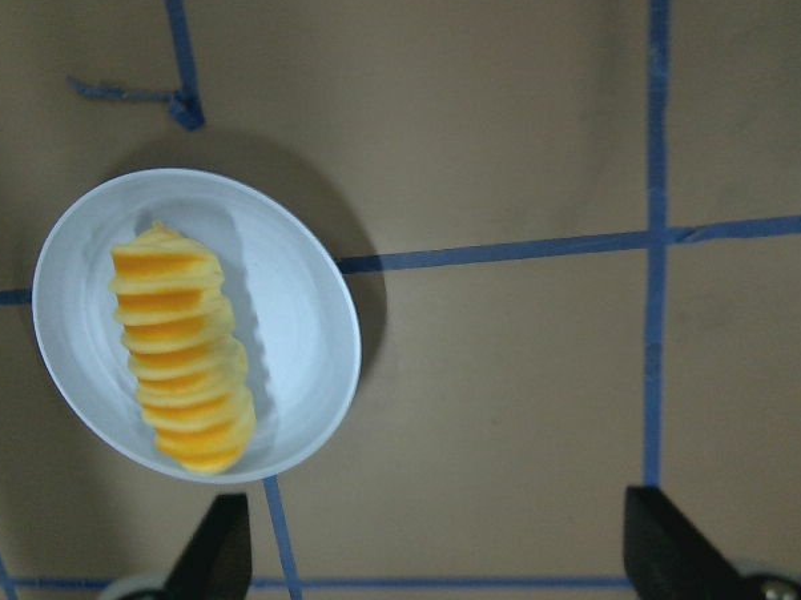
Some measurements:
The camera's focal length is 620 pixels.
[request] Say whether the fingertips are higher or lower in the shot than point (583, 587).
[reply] higher
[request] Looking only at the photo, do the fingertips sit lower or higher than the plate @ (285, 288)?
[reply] lower
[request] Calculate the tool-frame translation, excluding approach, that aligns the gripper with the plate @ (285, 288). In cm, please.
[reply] left 7.3 cm; up 3.0 cm
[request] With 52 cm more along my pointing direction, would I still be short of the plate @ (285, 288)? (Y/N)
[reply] N
